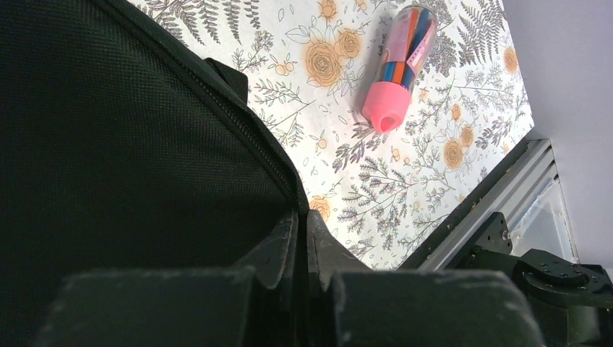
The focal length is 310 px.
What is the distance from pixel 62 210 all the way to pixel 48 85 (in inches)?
2.13

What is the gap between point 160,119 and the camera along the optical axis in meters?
0.12

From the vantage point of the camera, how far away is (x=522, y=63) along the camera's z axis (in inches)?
20.14

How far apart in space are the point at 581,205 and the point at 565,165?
0.09 m

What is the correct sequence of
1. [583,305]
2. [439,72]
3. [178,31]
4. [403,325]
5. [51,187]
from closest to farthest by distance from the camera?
[403,325] → [51,187] → [178,31] → [583,305] → [439,72]

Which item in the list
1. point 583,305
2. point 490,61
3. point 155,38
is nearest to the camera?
point 155,38

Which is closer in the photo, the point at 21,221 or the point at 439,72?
the point at 21,221

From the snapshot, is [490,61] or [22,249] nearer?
[22,249]

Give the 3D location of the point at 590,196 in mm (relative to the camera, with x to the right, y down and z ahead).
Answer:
(503, 36, 548)

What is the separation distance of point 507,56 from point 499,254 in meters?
0.31

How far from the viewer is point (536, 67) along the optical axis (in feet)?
1.65

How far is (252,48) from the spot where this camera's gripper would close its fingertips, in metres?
0.17

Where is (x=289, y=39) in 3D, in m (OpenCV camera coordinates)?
(-0.017, -0.124, 0.279)

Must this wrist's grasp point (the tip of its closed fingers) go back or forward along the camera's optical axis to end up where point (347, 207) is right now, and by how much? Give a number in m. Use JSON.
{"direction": "forward", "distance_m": 0.163}

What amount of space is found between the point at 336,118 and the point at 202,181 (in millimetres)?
198

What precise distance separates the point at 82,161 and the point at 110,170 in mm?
11

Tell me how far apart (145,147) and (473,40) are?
0.47 m

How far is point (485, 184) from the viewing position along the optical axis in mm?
456

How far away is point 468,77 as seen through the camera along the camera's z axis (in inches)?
16.69

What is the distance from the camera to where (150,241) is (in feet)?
0.48

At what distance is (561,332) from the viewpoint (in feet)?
0.97

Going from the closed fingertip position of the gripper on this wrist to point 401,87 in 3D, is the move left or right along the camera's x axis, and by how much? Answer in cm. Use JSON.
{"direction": "right", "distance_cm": 9.1}

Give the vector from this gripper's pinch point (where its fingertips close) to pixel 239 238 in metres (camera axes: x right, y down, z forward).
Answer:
(-0.031, 0.011, 0.001)

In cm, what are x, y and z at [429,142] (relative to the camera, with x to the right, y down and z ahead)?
(14.8, -4.2, 38.0)

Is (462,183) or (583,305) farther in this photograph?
(462,183)

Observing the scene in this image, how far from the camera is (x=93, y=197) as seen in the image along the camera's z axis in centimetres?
13.1

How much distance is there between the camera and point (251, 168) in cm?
13.2
